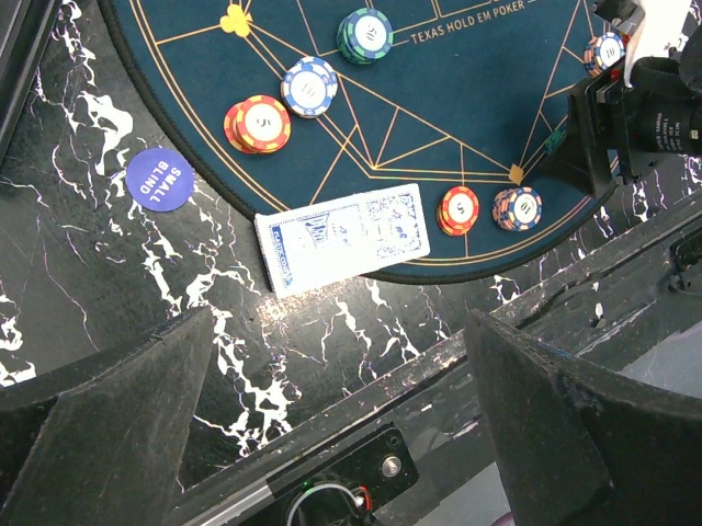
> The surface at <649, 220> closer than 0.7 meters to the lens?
Yes.
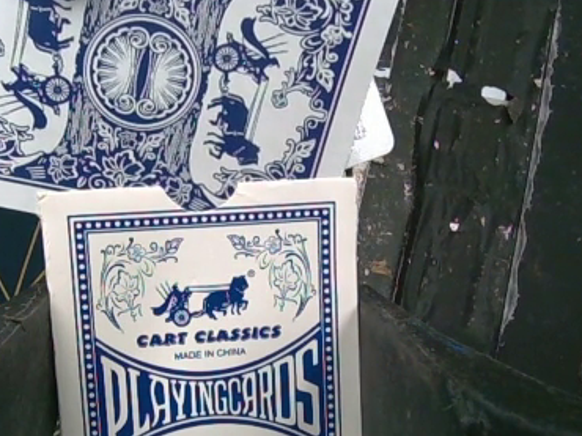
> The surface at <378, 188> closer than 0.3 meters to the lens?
No.
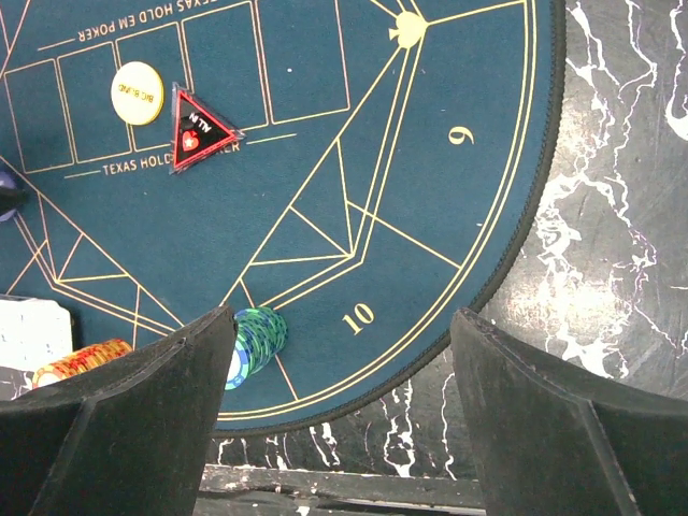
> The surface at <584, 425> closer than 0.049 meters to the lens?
No.
